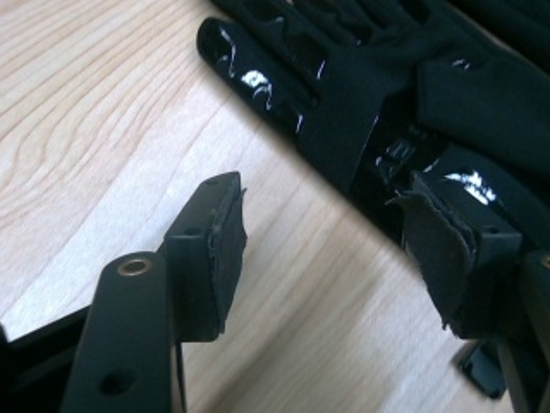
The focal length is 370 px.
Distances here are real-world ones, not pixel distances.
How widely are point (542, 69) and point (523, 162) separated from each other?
0.208 feet

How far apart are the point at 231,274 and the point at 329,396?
0.157 ft

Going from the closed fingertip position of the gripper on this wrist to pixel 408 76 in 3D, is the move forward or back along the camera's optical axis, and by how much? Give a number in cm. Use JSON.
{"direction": "forward", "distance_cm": 2.1}

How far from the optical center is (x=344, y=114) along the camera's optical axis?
0.120 m

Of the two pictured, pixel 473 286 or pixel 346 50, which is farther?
pixel 346 50

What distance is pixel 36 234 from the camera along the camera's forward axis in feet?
0.384

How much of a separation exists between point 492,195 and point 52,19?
0.173m

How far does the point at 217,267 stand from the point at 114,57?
10.5 centimetres

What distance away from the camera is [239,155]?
13.0cm

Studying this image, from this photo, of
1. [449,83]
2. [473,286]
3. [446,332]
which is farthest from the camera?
[449,83]

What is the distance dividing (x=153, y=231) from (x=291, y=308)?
1.92 inches

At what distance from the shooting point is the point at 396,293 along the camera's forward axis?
11.6 cm

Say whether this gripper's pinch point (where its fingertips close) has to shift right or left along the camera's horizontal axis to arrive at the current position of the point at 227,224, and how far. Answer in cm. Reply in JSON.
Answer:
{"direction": "left", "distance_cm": 2.8}

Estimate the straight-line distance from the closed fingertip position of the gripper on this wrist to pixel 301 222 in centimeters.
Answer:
1.3

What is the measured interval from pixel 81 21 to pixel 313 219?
0.389ft

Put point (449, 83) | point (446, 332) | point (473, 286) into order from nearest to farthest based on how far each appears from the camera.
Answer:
point (473, 286), point (446, 332), point (449, 83)

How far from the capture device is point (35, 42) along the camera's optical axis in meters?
0.143

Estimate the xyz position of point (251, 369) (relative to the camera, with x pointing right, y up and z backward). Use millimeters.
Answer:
(-6, -46, -106)

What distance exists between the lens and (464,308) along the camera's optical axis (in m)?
0.073

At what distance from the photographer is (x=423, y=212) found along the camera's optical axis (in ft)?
0.291

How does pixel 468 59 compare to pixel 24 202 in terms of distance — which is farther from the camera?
pixel 468 59

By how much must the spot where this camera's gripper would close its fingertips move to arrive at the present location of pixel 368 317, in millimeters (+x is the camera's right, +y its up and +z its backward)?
(12, -26, 0)

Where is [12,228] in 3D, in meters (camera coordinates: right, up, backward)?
(-0.079, -0.006, -0.117)

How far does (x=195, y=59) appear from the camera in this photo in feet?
0.474

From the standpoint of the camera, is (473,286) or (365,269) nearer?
(473,286)

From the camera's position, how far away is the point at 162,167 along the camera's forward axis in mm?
127

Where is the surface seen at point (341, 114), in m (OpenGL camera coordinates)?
(0.022, 0.030, -0.120)
